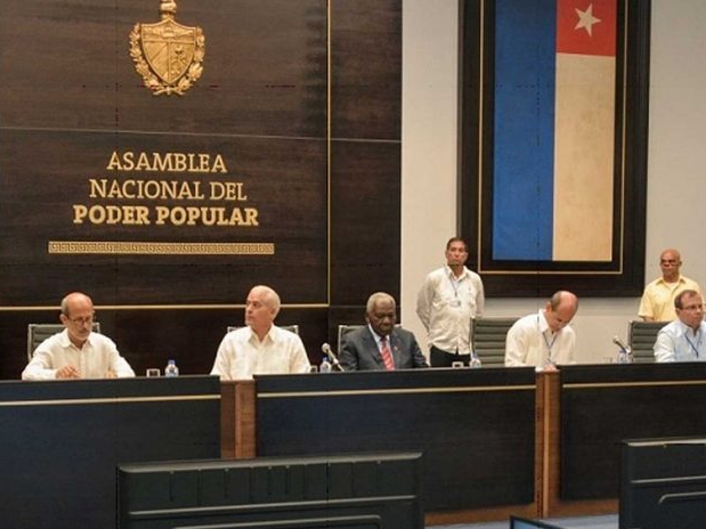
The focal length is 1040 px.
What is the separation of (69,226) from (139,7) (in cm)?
155

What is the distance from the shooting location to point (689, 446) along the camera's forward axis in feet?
4.79

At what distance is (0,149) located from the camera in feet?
22.3

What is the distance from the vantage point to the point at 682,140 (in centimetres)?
862

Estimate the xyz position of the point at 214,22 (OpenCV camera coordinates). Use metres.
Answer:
(-0.96, -1.68, 7.21)

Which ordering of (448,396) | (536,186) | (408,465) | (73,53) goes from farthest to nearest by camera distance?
(536,186)
(73,53)
(448,396)
(408,465)

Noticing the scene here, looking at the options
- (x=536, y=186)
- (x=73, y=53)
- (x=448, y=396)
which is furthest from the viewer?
(x=536, y=186)

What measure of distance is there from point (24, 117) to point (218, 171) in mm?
1342

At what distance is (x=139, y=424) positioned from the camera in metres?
4.19

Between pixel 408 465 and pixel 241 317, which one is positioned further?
pixel 241 317

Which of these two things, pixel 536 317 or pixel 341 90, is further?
pixel 341 90

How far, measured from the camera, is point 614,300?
335 inches

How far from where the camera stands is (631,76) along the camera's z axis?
845cm

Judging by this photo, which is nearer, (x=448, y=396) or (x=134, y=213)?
(x=448, y=396)

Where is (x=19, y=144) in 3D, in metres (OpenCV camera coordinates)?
(-2.19, -0.79, 6.83)

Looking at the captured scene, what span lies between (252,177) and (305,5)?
1.28 meters

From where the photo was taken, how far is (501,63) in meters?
8.07

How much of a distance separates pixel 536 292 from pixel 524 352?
3.01 meters

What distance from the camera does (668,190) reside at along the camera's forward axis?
8605 millimetres

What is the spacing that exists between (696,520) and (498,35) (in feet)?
22.8

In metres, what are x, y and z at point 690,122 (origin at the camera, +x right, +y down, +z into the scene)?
(2.80, -1.18, 8.63)

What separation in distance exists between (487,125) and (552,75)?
75 centimetres

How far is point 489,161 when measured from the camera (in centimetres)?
804
